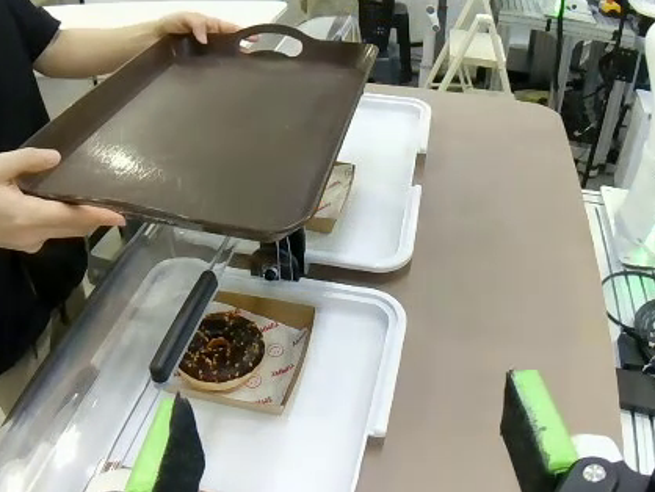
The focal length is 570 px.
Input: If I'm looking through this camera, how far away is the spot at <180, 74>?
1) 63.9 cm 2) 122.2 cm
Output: 1
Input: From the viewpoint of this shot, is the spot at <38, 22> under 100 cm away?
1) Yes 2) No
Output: 1
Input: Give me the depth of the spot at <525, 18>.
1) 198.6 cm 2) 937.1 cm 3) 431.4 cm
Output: 1
